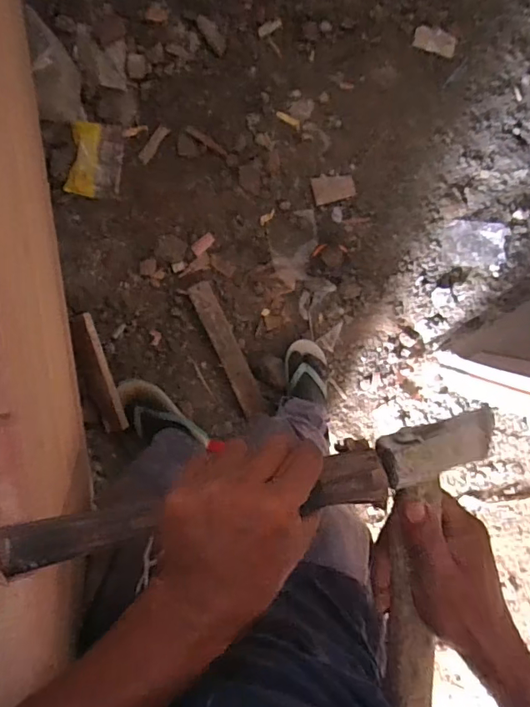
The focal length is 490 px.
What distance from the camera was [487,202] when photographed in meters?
1.119

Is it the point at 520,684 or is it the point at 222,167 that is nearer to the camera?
the point at 520,684

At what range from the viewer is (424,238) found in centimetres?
112.9

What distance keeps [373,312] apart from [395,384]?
0.178m

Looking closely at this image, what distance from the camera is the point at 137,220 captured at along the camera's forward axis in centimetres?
108.5

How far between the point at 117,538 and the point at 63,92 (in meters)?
1.000

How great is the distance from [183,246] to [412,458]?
2.864ft

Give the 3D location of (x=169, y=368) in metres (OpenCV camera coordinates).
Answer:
(-0.216, 0.033, 1.119)

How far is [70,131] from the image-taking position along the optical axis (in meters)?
1.013

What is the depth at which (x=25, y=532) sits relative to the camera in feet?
0.970

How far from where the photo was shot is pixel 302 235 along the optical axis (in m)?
1.140

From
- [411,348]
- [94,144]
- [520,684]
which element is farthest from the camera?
[411,348]

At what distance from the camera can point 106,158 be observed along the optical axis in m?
1.046

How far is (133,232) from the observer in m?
1.086

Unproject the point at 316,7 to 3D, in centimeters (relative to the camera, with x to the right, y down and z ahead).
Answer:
(10.9, -73.7, 105.3)

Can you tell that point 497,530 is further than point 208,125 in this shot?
Yes

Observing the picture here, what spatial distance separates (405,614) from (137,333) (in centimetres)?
87.2

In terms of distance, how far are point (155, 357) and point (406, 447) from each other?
87.0 cm

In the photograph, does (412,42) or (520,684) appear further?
(412,42)

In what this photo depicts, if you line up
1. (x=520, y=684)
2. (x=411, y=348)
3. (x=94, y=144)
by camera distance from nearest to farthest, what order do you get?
(x=520, y=684), (x=94, y=144), (x=411, y=348)

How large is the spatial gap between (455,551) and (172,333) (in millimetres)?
864

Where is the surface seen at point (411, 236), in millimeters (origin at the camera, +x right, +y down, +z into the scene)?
(335, -268, 1133)

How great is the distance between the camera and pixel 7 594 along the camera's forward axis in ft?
0.971
